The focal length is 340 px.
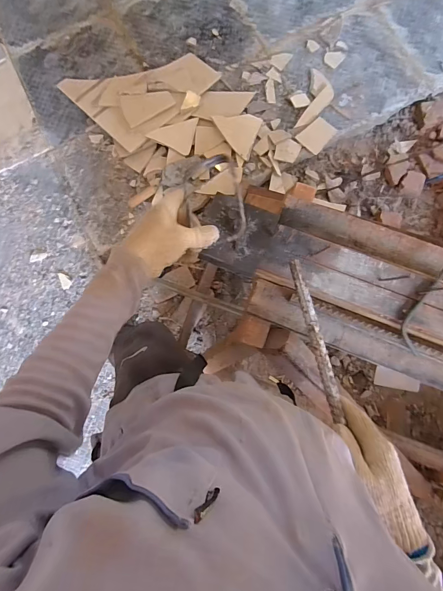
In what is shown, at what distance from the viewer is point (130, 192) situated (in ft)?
4.293

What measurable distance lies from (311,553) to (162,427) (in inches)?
7.30

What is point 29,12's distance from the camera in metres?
1.387

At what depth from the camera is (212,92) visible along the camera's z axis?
4.414 ft

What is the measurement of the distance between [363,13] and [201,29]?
670 mm

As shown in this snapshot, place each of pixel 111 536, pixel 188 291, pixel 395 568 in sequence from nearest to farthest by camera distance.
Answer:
pixel 111 536, pixel 395 568, pixel 188 291

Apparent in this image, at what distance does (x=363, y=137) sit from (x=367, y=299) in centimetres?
112.9

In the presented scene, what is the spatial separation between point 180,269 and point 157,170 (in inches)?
15.64

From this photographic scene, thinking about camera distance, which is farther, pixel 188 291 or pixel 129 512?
pixel 188 291

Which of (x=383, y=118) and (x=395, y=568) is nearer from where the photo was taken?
(x=395, y=568)

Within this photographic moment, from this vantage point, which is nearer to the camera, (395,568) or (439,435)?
(395,568)

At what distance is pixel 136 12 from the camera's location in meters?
1.379

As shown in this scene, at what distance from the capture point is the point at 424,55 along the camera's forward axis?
134.9 cm

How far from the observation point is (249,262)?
1.615 ft

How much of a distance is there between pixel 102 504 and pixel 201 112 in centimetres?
139.5

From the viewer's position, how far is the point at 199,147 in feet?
4.284

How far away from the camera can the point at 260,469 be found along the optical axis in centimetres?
25.5

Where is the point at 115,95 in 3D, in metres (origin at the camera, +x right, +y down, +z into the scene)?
(-0.416, -0.785, 1.296)

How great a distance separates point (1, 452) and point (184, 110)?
133.7 centimetres

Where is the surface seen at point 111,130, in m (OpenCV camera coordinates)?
(-0.430, -0.645, 1.295)

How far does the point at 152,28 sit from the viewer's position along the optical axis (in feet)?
4.507

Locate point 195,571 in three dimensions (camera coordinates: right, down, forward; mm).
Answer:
(-12, 130, 159)

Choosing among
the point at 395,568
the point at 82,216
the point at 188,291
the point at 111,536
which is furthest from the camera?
the point at 82,216
